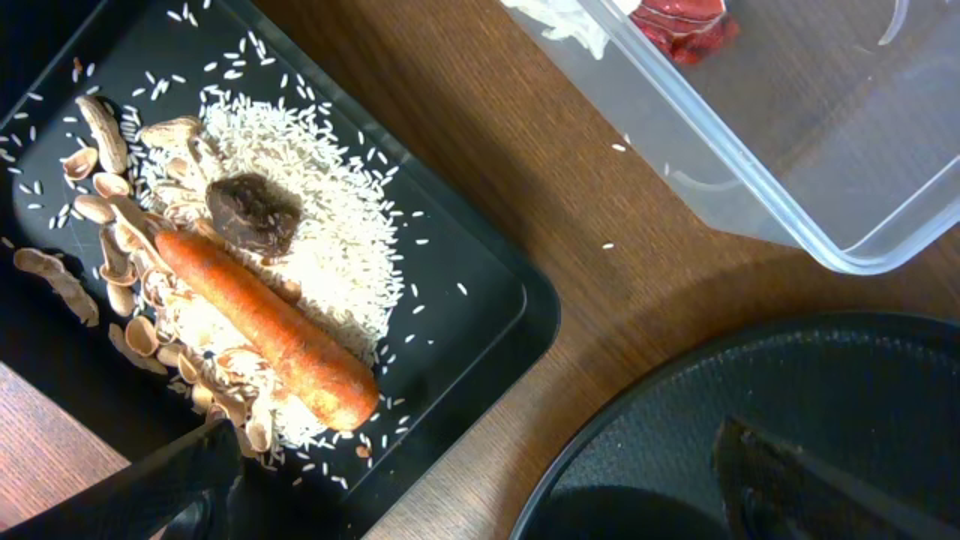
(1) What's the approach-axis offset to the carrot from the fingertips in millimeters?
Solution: 119 mm
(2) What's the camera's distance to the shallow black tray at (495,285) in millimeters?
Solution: 250 mm
